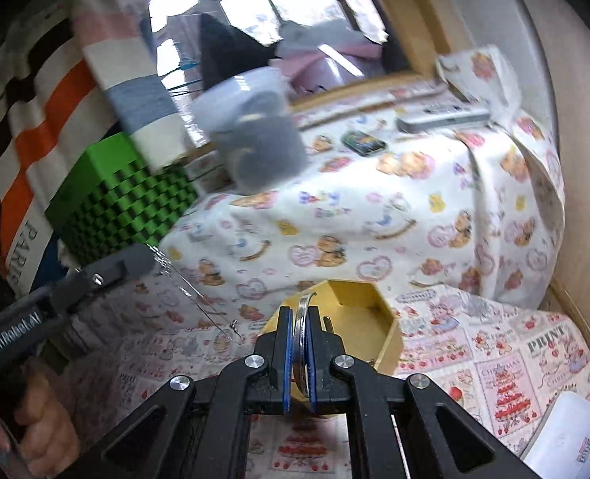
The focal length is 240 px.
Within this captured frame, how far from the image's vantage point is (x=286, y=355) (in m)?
0.081

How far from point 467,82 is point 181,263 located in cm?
37.8

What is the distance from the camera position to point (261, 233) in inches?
8.58

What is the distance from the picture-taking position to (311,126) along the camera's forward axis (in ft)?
0.868

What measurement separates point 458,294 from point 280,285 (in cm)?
18.8

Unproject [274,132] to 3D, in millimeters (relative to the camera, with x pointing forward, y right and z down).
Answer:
(191, -17, -90)

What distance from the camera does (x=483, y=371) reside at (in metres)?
0.130

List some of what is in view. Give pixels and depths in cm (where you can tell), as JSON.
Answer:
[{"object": "thin chain", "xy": [194, 296]}, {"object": "yellow octagonal box", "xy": [361, 319], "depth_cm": 22.0}, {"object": "silver bangle", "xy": [304, 304]}]

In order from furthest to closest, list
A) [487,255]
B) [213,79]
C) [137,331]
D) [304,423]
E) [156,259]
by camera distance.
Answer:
[213,79] → [137,331] → [487,255] → [304,423] → [156,259]

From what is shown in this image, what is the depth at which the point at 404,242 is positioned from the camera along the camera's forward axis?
0.659 ft

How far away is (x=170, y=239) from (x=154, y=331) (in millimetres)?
213

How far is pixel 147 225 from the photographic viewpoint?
0.721 feet

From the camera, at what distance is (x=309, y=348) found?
0.281 feet

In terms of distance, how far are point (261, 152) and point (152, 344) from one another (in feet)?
1.073

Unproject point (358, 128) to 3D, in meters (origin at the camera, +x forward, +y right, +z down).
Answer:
(0.246, 0.070, -0.125)

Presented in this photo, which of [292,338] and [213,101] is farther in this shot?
[213,101]

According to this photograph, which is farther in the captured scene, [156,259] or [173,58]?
[173,58]

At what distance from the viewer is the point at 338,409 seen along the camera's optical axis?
0.064 metres
